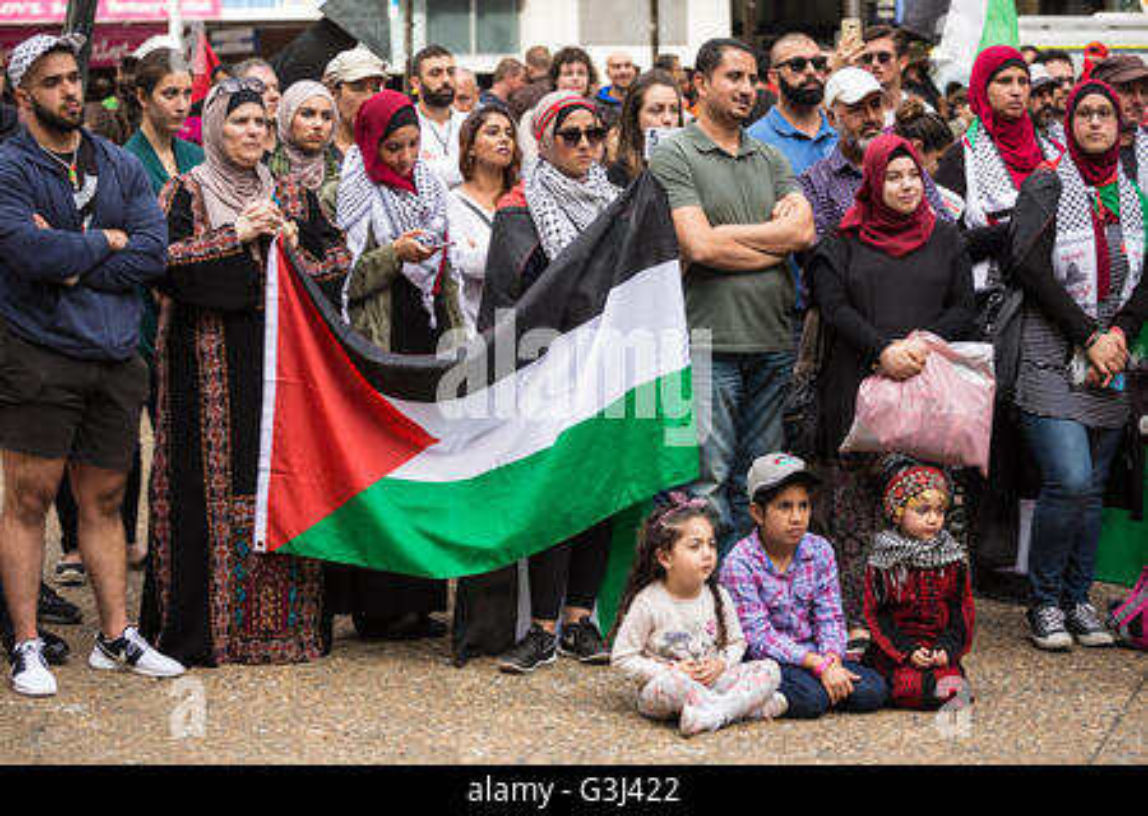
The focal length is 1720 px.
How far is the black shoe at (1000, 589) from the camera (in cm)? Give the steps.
Edges: (973, 580), (1027, 592)
Actual size parallel to the image plane ~ 23.6 cm
Apparent size = sqrt((1027 - 973)**2 + (592 - 580)**2) = 55 px
Distance = focal length * actual size / apparent size = 1720 * 23.6 / 55 = 738.0 cm
